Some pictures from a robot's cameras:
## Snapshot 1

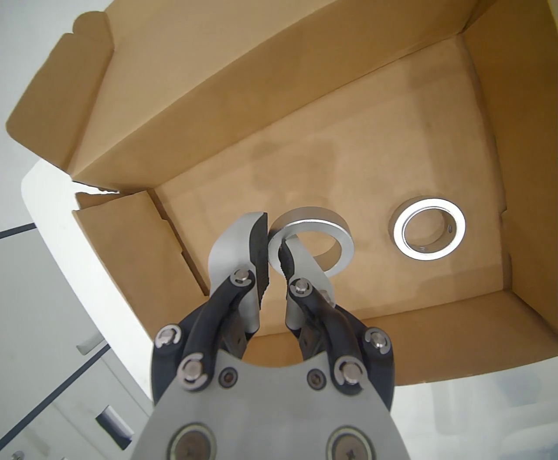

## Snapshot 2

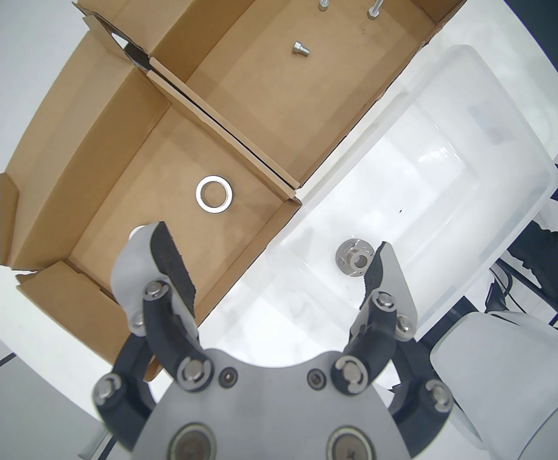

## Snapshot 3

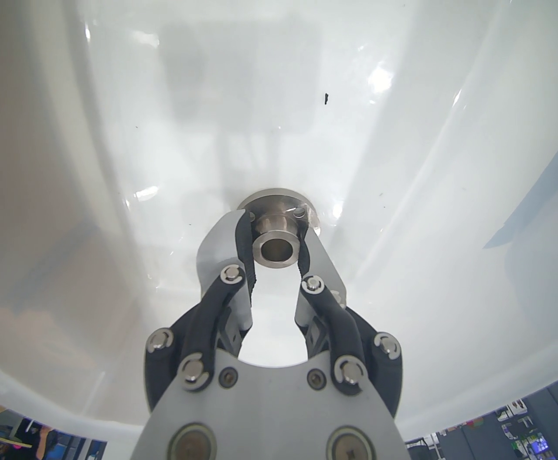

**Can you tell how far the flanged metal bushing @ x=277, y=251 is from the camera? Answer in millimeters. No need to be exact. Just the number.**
127

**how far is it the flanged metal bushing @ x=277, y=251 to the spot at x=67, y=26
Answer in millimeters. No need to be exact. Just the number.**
141

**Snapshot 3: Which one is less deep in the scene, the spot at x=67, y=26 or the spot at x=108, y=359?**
spot at x=67, y=26

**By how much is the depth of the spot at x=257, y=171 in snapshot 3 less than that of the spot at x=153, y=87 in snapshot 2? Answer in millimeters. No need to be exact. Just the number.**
126

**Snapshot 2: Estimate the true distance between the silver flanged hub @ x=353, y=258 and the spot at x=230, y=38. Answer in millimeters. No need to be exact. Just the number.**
338

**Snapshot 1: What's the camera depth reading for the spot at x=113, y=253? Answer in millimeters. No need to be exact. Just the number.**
179

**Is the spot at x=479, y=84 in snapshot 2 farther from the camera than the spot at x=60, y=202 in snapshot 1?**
no

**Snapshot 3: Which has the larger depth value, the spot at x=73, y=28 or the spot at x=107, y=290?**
spot at x=107, y=290

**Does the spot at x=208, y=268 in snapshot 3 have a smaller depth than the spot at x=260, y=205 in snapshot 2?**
yes

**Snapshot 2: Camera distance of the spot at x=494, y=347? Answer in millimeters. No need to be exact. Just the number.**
296

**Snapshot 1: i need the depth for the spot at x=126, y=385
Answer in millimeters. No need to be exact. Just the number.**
506

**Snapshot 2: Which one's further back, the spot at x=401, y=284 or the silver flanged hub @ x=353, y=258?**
silver flanged hub @ x=353, y=258

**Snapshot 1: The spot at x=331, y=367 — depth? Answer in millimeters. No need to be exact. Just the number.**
61

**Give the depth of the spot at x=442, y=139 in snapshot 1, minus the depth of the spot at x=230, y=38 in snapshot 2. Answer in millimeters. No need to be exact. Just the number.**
-119

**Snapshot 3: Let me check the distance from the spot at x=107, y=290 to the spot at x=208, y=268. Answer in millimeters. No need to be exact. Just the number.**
84

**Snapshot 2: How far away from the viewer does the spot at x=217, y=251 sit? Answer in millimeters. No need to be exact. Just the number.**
303

